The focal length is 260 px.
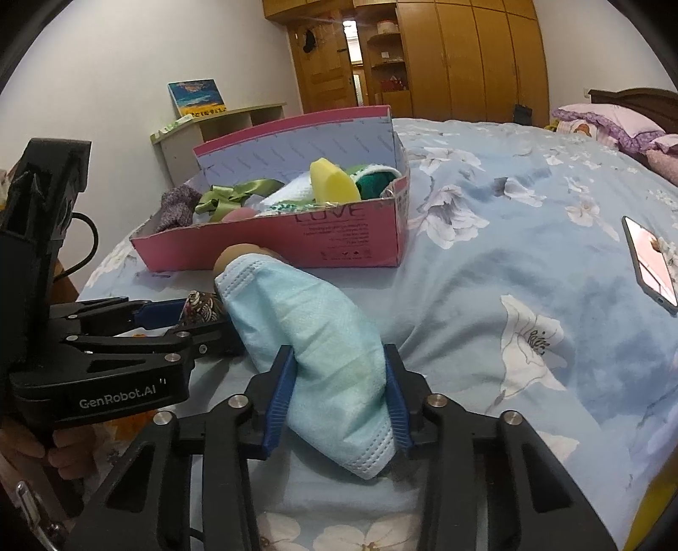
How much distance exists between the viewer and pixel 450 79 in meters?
1.920

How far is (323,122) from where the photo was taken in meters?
0.254

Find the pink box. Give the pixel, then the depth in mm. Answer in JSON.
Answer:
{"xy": [339, 241], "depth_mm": 171}

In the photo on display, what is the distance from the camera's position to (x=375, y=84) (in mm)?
2502

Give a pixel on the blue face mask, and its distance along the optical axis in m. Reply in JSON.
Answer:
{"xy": [313, 339], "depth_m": 0.108}

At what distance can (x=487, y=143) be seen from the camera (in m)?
0.482

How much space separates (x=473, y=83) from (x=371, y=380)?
3.124m

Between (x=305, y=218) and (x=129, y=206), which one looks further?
(x=129, y=206)

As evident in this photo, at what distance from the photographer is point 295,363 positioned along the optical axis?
106 millimetres

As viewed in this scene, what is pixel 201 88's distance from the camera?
1.339 metres

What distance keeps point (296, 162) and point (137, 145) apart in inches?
59.09

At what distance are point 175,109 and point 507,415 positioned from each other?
2.025 m

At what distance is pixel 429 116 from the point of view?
2291 millimetres

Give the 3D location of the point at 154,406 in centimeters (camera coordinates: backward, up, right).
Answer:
(-7.4, -4.7, -7.1)

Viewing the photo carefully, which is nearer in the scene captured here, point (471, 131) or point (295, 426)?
point (295, 426)

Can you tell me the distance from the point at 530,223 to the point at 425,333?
16.5 cm

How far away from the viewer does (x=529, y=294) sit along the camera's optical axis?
0.129 meters

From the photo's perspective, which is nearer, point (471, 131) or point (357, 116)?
point (357, 116)

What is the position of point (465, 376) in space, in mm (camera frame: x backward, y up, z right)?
(-99, -40, 55)
